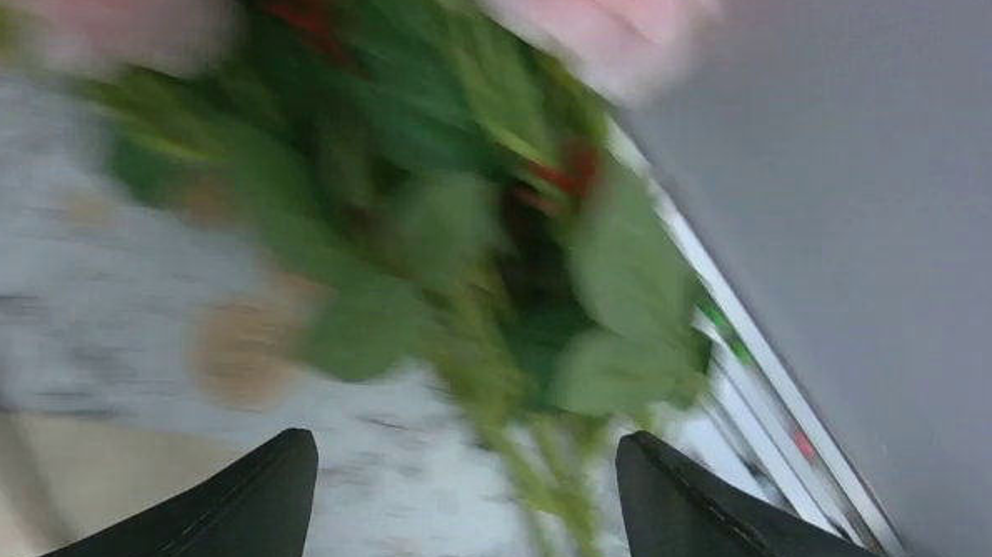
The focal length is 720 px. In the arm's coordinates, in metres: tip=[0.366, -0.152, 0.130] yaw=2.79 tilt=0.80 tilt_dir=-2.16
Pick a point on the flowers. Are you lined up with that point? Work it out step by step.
Flowers: pixel (422, 235)
Where the gripper would land if it went straight down: (389, 375)
Error right in the picture ≈ 0.004 m
Error up in the picture ≈ 0.047 m
Picture right, in the arm's axes = (cos(yaw), sin(yaw)) = (cos(2.79), sin(2.79)) = (-0.939, 0.344)
Picture up, in the arm's axes = (-sin(yaw), cos(yaw)) = (-0.344, -0.939)
Move = error right × picture right + error up × picture up = 0.004 × (-0.939, 0.344) + 0.047 × (-0.344, -0.939) = (-0.020, -0.043) m
Goal = tip + move = (0.366, -0.152) + (-0.020, -0.043) = (0.346, -0.195) m
Distance to move = √((-0.020)² + (-0.043)²) = 0.047 m
Lined up (within 0.02 m)? 0.047 ≥ 0.02, so no
